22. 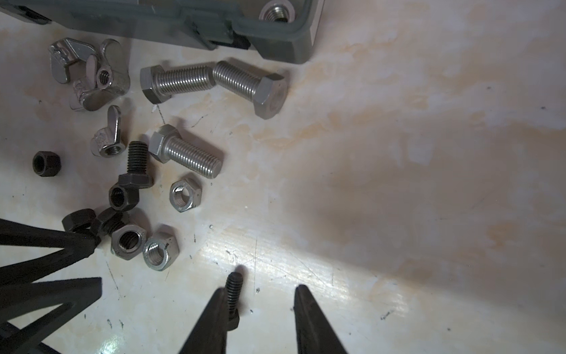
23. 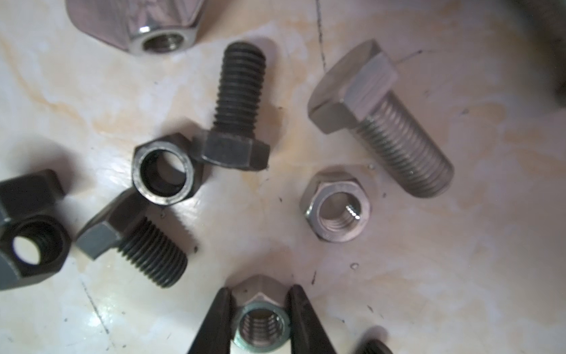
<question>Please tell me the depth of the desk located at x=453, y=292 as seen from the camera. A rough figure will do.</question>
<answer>The desk located at x=453, y=292 sits about 11 cm away.</answer>
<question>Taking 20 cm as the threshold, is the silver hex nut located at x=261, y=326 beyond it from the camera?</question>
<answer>Nope</answer>
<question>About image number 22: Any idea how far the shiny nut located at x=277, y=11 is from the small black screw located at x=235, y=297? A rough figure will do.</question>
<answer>18 cm</answer>
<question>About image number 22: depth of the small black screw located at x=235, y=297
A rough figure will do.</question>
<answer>Its depth is about 16 cm.</answer>
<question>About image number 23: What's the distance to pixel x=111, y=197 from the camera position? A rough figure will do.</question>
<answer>Depth: 8 cm.</answer>
